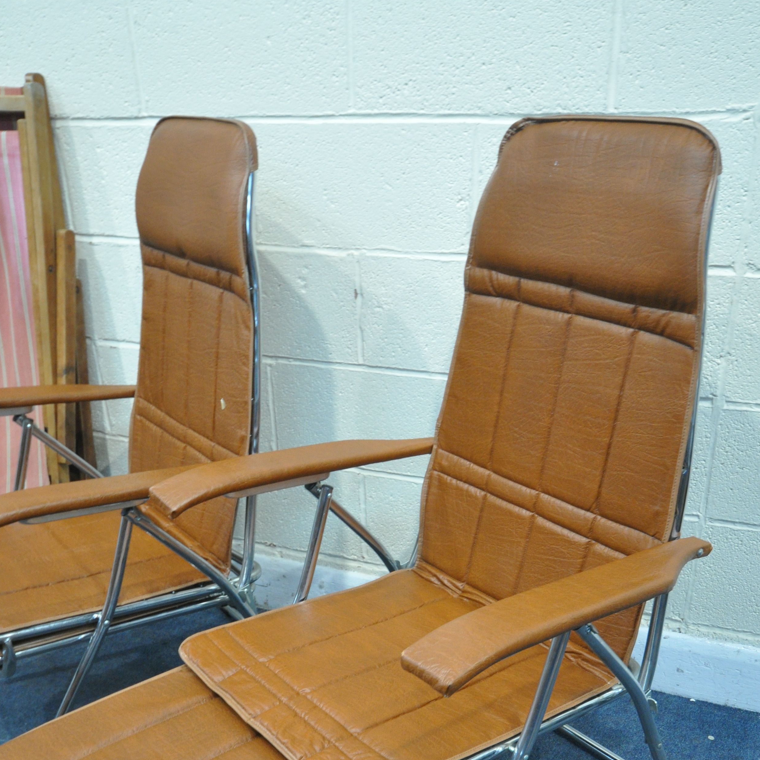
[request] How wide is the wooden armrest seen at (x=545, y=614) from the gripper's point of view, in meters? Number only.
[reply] 0.06
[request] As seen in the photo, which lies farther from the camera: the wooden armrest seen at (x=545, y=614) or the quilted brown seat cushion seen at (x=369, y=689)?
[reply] quilted brown seat cushion
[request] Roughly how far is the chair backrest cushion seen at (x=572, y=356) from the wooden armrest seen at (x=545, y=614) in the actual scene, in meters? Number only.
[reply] 0.50
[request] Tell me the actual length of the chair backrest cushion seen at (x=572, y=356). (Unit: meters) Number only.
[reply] 0.68
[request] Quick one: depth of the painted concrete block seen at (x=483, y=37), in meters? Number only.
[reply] 1.87
